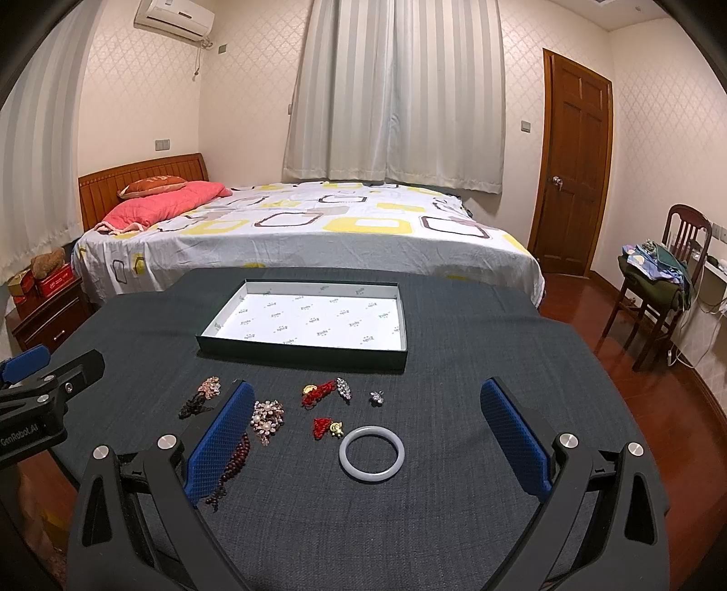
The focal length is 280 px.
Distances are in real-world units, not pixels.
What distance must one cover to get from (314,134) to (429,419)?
6.787 feet

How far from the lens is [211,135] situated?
180.2 cm

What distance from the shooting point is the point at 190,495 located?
0.164 ft

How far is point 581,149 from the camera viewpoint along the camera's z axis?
151.9cm

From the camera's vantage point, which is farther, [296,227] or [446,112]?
[446,112]

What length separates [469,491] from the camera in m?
0.222

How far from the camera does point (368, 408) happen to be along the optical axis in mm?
325

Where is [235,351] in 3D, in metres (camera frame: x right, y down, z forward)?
(-0.198, 0.069, 0.383)

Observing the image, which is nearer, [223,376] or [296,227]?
[223,376]

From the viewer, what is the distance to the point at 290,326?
468 mm

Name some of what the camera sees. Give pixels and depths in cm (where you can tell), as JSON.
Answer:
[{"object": "white bangle", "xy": [372, 453]}, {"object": "tray", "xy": [300, 351], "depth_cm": 37.5}]

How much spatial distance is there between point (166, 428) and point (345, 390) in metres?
0.247

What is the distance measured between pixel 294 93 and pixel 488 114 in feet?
4.824

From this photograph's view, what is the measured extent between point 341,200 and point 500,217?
1410 mm

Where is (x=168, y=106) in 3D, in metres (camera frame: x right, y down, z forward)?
(-1.535, -1.531, 1.309)

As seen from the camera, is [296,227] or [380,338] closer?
[380,338]

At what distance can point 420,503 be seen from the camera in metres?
0.216

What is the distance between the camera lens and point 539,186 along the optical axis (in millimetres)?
1803
